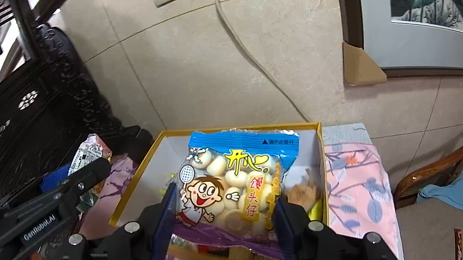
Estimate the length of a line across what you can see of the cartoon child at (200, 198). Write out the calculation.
Physical size ≈ 2.8 cm
Opposite edges: (197, 224), (204, 175)
Size in pixels = √((204 − 197)² + (224 − 175)²) = 49 px
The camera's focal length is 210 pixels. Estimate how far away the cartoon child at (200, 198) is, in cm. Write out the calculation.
Distance from the camera = focal length × physical size / size in pixels = 210 × 2.8 / 49 = 12.0 cm
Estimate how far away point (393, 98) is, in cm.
37.5
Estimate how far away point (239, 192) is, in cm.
10.6
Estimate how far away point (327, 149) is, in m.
0.415
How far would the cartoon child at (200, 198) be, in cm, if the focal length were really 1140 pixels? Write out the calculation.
Distance from the camera = focal length × physical size / size in pixels = 1140 × 2.8 / 49 = 65.1 cm
